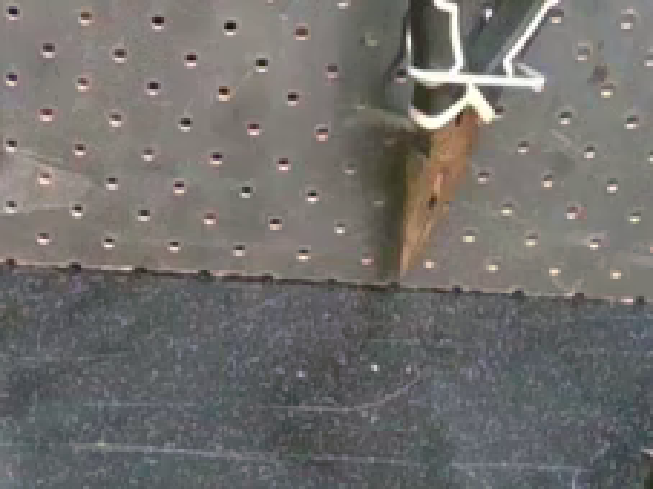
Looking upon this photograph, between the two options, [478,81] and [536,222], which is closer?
[478,81]

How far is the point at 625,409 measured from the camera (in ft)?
1.182

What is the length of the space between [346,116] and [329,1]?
0.045 m

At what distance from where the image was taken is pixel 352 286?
39.2 centimetres

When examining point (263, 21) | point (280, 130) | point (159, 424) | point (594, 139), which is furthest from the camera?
point (594, 139)

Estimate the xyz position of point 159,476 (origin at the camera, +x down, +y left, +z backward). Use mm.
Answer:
(72, 52, -292)

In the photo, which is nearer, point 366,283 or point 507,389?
point 507,389

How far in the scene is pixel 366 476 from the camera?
31.0cm

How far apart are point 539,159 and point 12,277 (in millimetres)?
210

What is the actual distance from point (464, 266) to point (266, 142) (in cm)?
10.0

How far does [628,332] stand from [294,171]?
148mm

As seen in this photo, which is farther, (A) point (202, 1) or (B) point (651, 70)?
(B) point (651, 70)

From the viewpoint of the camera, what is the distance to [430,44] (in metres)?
0.307

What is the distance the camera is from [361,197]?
0.373 meters

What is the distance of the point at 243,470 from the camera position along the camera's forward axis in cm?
30.2

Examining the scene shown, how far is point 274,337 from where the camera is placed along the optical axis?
357mm

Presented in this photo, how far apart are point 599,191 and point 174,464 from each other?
0.657 ft

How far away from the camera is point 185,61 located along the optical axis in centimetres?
33.3

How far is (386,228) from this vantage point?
382mm

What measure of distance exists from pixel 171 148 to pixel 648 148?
0.183 metres

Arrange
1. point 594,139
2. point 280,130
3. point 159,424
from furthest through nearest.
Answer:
point 594,139 → point 280,130 → point 159,424

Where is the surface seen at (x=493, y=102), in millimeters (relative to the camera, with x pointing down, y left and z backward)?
(-50, -56, -335)

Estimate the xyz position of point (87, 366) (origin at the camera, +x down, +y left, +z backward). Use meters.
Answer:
(0.043, 0.084, -0.324)
